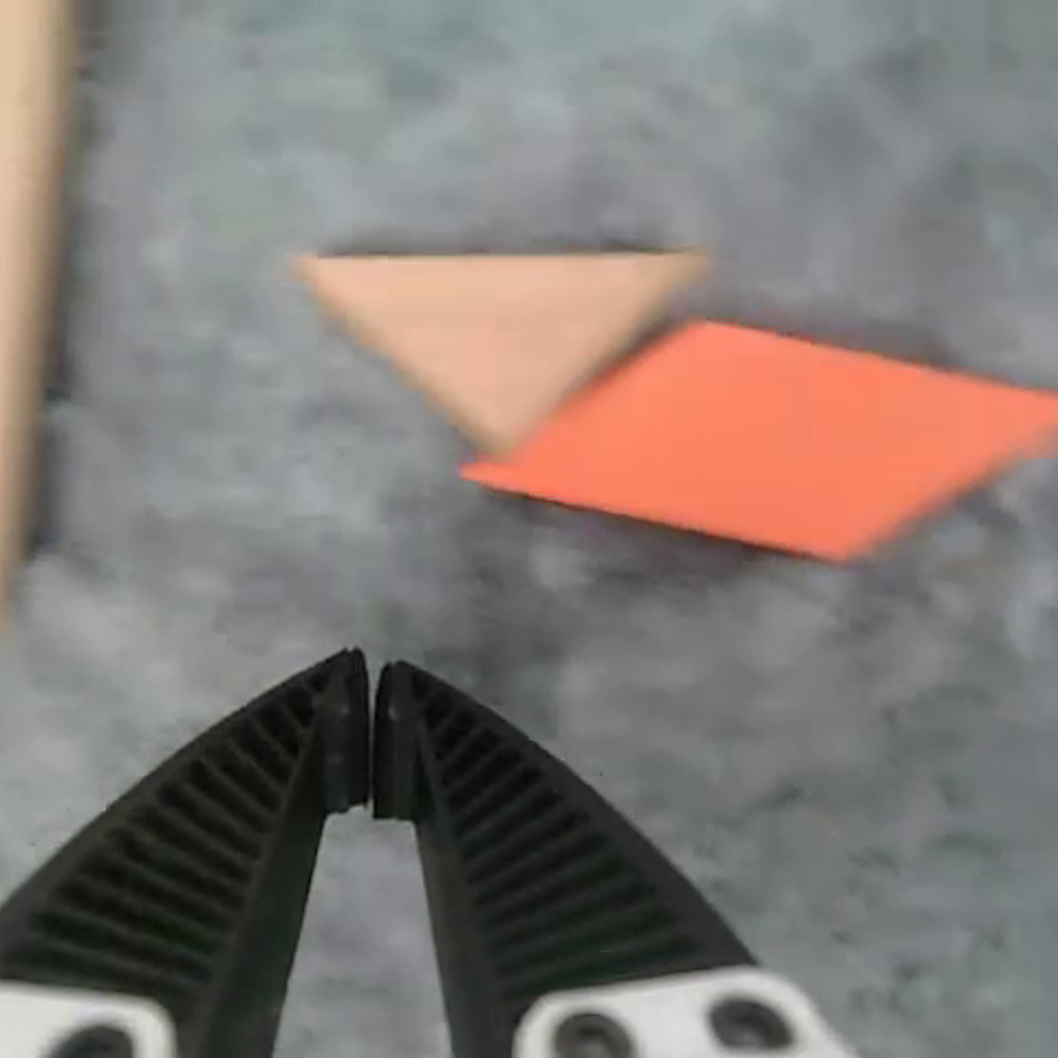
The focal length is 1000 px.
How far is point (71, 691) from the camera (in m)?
0.14
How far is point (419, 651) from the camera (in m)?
0.14
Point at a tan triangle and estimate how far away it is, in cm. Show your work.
Pixel: (501, 322)
Endpoints: (501, 256), (503, 450)
Apparent span = sqrt((503 - 501)^2 + (450 - 256)^2) = 194 px
True span: about 2.3 cm
Depth = focal length * true span / apparent span = 1000 * 2.3 / 194 = 11.9 cm
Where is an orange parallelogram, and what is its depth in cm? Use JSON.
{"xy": [776, 430], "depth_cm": 12.3}
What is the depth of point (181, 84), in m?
0.12
